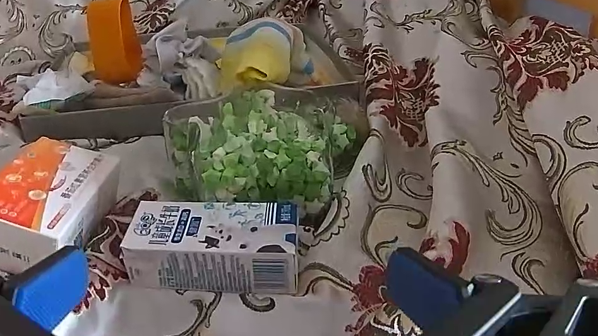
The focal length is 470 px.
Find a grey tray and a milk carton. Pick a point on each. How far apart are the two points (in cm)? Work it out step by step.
Grey tray: pixel (81, 124), depth ≈ 44.5 cm
Milk carton: pixel (213, 245), depth ≈ 28.3 cm
Difference across the image ≈ 16.1 cm
Depth difference = 44.5 - 28.3 = 16.2 cm
Total distance = sqrt(difference across the image^2 + depth difference^2) = sqrt(16.1^2 + 16.2^2) = 22.8 cm
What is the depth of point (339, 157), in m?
0.388
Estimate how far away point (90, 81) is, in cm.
48.2
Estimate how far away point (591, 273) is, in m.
0.203
